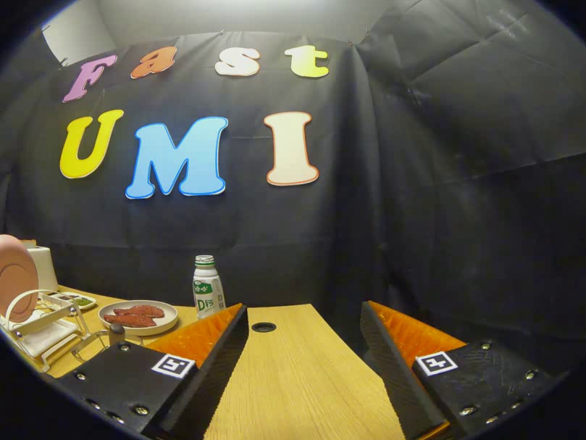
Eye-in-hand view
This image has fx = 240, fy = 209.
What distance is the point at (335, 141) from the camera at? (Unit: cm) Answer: About 77.0 cm.
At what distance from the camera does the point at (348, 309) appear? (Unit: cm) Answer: About 72.8 cm.
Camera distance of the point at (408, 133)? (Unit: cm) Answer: About 62.0 cm.
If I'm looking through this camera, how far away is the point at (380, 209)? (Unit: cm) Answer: About 74.1 cm.
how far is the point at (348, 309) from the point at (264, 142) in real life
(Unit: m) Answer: About 0.691 m.
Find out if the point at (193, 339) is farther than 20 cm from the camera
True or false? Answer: False.
